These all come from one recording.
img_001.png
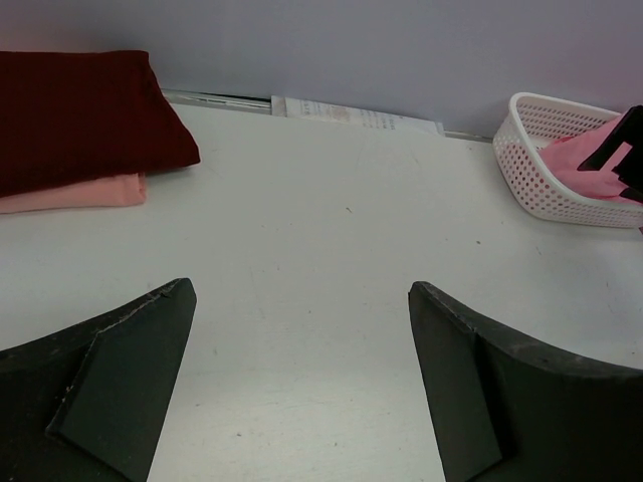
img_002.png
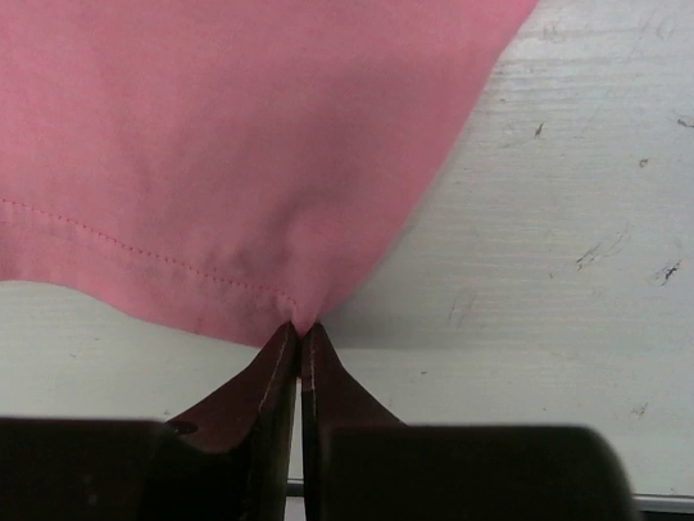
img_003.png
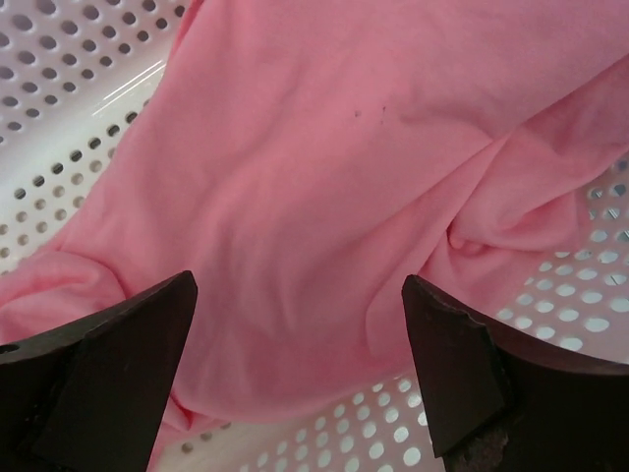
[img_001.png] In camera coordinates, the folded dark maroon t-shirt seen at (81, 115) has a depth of 0.432 metres.
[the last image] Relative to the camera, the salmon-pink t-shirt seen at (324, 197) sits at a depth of 0.179 metres.
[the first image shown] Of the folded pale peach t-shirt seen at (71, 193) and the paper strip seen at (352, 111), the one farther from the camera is the paper strip.
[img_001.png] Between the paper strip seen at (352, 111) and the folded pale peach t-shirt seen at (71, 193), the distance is 0.447 metres.
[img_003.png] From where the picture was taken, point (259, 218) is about 0.183 metres away.
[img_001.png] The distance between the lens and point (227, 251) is 0.458 metres.
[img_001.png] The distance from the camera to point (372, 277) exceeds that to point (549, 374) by 0.433 metres.
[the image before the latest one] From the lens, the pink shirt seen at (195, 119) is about 0.110 metres away.
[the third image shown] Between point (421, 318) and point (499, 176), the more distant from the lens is point (499, 176).
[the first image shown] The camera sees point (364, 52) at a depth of 0.589 metres.
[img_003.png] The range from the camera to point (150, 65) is 0.203 metres.
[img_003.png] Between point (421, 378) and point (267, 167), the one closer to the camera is point (421, 378).
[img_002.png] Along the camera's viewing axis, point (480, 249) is 0.128 metres out.
